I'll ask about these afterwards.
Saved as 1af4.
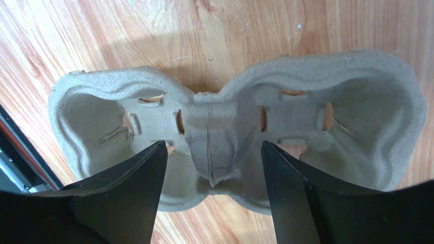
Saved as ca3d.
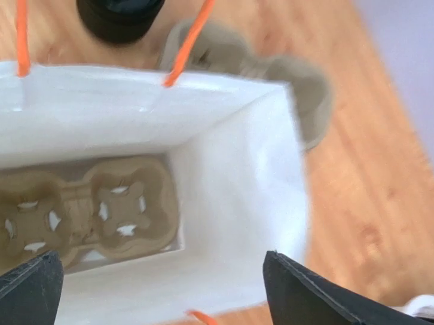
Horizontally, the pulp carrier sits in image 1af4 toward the right.
